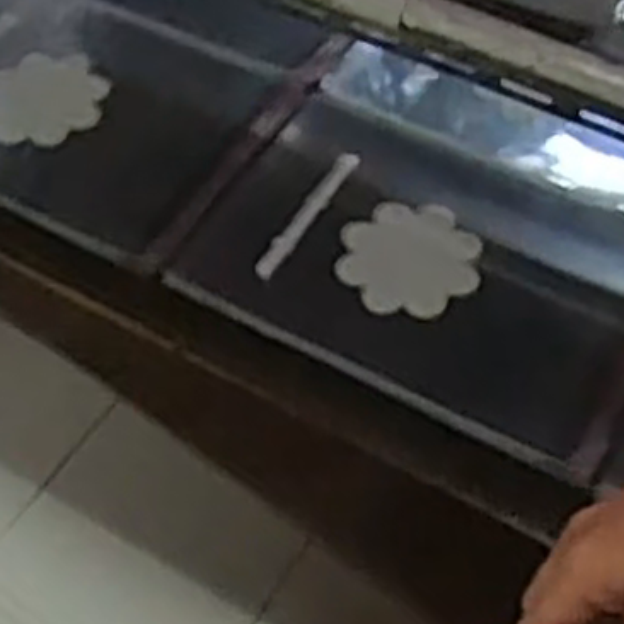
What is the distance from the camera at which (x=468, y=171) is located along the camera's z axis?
1.158 m

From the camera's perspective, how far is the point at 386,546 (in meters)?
1.356

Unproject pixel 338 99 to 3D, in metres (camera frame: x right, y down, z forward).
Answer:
(0.025, -0.202, 1.211)

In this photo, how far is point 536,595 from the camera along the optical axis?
22.24 inches

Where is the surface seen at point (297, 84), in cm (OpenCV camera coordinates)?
(-1.4, -22.2, 123.6)

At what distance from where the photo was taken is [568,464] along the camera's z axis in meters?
0.970

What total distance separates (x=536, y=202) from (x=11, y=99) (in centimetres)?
50.8

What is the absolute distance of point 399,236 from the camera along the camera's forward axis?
1113mm

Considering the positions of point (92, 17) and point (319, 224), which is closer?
point (319, 224)

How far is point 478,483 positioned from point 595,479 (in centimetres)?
8.7

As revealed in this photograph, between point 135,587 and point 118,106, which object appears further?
point 135,587

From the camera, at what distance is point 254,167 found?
1.183 meters

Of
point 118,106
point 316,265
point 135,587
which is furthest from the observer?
point 135,587

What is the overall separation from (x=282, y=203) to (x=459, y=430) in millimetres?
281

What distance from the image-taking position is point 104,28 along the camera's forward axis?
1289 millimetres

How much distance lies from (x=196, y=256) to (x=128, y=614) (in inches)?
20.57

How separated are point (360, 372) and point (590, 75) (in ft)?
1.291

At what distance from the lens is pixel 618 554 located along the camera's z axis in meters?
0.534

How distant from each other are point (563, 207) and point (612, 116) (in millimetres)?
426

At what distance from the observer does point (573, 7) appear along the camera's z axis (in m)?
0.710

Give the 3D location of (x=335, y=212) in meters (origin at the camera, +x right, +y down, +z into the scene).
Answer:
(0.021, -0.089, 1.139)

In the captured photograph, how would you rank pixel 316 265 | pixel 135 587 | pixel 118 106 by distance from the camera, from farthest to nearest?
pixel 135 587
pixel 118 106
pixel 316 265

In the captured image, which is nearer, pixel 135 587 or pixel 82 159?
pixel 82 159
